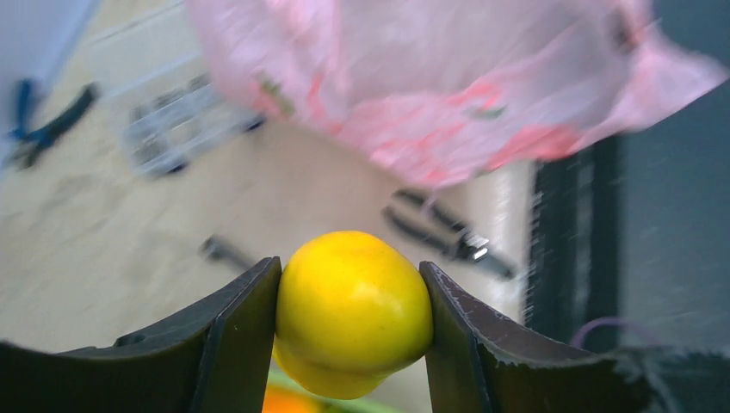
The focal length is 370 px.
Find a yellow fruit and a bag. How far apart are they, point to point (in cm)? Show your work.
Yellow fruit: pixel (353, 305), depth ≈ 11.0 cm
Bag: pixel (564, 88), depth ≈ 31.8 cm
Gap across the image ≈ 21.9 cm
Depth gap = 31.8 − 11.0 = 20.8 cm
Total distance = √(gap across the image² + depth gap²) = √(21.9² + 20.8²) = 30.2 cm
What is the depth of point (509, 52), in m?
0.383
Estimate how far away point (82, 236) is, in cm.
46.4
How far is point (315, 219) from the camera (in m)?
0.471
